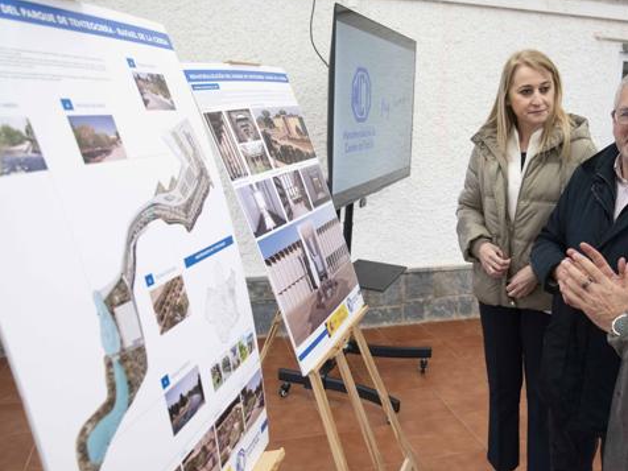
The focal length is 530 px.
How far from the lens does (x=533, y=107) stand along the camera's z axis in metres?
1.70

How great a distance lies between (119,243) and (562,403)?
1281 millimetres

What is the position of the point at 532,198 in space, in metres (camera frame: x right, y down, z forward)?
(0.73, -0.12, 1.70)

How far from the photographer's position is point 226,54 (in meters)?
3.09

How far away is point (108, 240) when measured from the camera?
84 centimetres

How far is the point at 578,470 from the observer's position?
1515 millimetres

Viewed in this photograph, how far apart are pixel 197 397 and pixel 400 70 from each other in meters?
2.37

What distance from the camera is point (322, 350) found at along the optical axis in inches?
56.0

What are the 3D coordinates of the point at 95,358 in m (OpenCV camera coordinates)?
(-0.31, 0.18, 0.79)

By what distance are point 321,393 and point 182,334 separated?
0.45 meters

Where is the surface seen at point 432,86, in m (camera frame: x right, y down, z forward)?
(0.79, -1.00, 3.46)

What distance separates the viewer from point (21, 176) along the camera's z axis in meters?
0.72

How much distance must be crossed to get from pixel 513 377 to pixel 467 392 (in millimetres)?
1057

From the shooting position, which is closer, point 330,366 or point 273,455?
point 273,455

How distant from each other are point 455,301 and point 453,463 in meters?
1.67

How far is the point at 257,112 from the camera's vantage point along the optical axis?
146cm

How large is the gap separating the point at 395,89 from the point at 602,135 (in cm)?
205

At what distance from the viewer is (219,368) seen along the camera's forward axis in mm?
1100

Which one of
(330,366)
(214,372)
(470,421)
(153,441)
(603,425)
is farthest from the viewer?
(330,366)

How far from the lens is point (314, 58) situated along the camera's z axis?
10.5 feet

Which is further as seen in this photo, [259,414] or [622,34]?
[622,34]

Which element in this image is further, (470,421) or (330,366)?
(330,366)

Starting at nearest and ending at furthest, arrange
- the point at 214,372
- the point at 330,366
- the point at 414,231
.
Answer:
the point at 214,372, the point at 330,366, the point at 414,231
